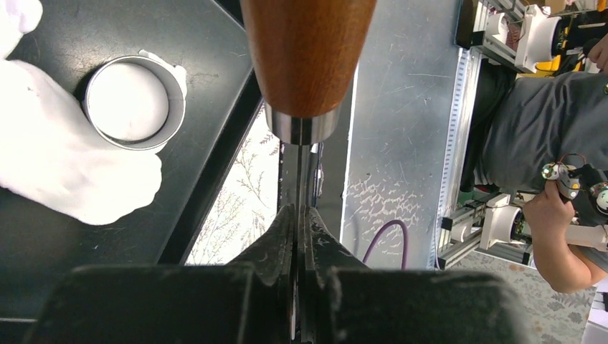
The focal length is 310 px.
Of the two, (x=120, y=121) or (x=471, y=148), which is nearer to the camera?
(x=120, y=121)

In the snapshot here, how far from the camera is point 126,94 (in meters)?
0.251

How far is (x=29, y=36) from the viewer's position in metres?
0.209

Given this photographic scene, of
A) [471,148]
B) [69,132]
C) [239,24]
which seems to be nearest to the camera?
[69,132]

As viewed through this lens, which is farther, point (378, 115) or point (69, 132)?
point (378, 115)

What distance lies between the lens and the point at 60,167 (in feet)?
0.751

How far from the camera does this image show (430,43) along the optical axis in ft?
1.825

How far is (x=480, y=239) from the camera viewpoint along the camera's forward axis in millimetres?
927

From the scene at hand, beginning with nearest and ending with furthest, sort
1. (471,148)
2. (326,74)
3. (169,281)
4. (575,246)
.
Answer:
(169,281)
(326,74)
(575,246)
(471,148)

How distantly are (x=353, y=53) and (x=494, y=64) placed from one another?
3.114ft

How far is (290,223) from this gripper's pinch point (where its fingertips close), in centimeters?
3.7

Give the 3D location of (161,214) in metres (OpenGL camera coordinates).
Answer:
(-0.138, -0.038, -0.294)

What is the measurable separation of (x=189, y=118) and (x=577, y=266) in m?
0.962

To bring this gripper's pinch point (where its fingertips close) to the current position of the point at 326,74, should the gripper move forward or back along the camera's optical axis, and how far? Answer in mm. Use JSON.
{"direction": "back", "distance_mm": 84}

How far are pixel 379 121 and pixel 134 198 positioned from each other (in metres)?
0.368

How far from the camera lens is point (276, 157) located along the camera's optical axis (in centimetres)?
37.4

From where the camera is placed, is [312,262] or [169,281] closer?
[169,281]

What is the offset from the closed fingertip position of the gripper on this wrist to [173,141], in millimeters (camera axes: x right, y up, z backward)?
(-122, 50, -139)

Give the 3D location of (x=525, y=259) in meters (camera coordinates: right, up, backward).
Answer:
(1.248, -0.480, -1.732)

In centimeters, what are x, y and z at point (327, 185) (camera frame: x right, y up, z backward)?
(3.1, -1.4, -44.0)

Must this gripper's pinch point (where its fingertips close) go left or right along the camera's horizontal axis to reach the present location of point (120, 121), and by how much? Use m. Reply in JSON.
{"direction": "left", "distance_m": 0.150}

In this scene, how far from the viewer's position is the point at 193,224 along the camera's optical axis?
0.302 m

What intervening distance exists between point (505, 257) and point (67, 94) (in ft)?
6.964

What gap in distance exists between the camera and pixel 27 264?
23.3 cm

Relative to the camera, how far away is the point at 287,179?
392 mm

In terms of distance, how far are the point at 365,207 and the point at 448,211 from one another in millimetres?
355

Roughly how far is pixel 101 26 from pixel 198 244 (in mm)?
214
